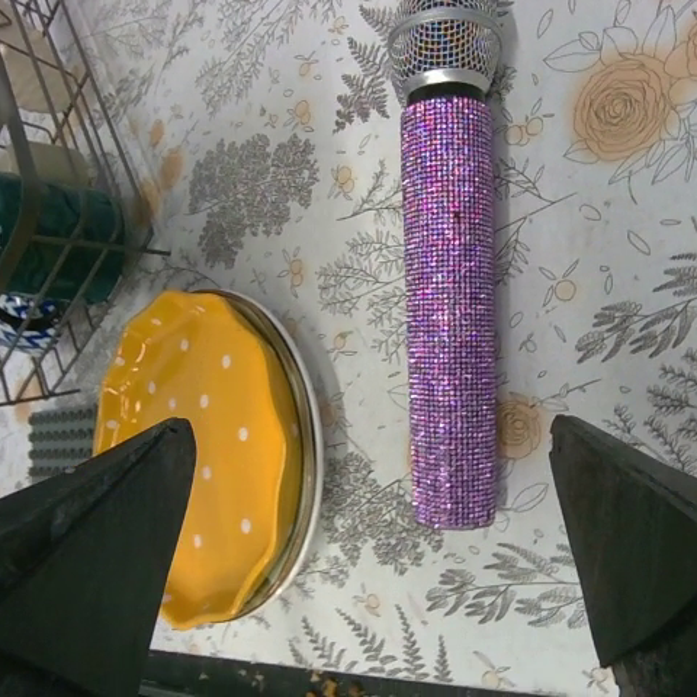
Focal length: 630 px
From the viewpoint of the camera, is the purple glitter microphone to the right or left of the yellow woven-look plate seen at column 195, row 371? right
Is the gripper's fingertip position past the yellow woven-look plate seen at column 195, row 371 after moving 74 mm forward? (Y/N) N
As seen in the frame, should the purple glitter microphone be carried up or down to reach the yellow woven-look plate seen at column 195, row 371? down
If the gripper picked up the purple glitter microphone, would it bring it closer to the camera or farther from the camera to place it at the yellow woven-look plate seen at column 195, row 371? farther
